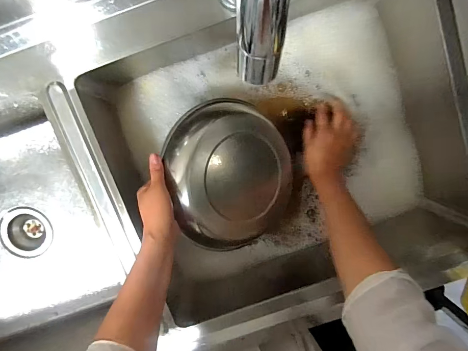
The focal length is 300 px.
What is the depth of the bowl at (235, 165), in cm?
51.5
